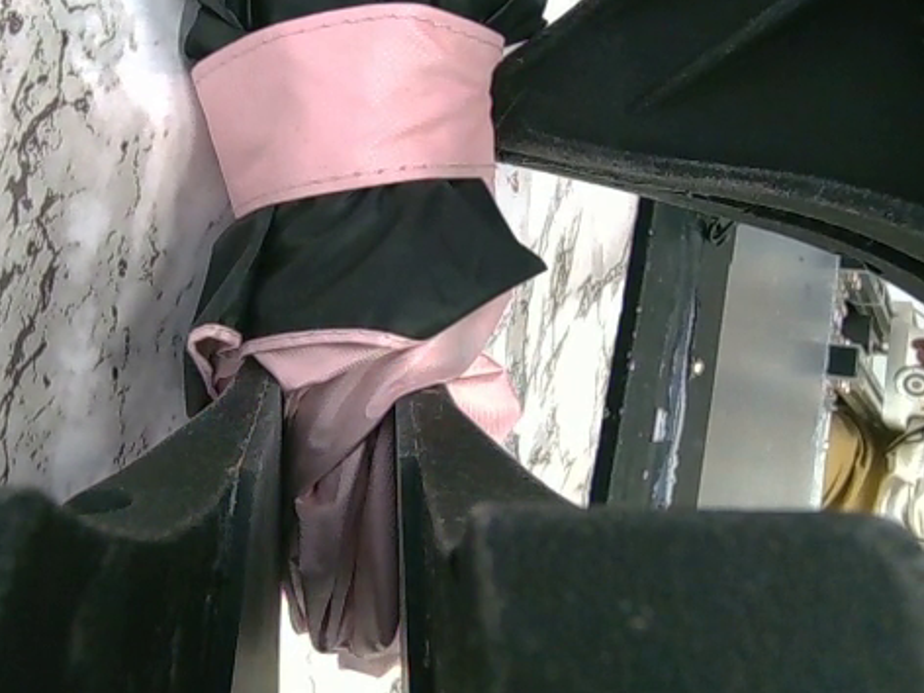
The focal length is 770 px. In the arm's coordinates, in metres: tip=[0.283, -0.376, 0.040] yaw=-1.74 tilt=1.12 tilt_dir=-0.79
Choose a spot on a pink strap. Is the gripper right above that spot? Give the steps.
Pink strap: at (365, 96)
Going straight down, the gripper lands at: (348, 360)
Error right in the picture ~ -0.013 m, ignoring height (the point only appears right of the landing spot because of the viewpoint)
Error up in the picture ~ 0.047 m
Picture right, in the arm's axes = (cos(yaw), sin(yaw)) = (cos(-1.74), sin(-1.74)) = (-0.168, -0.986)
Picture up, in the arm's axes = (-sin(yaw), cos(yaw)) = (0.986, -0.168)
Move = error right * picture right + error up * picture up = -0.013 * (-0.168, -0.986) + 0.047 * (0.986, -0.168) = (0.049, 0.005) m
New position = tip + move = (0.283, -0.376) + (0.049, 0.005) = (0.332, -0.371) m
Length of the move = sqrt(0.049**2 + 0.005**2) = 0.049 m
Lined up (within 0.02 m)? 0.049 >= 0.02, so no
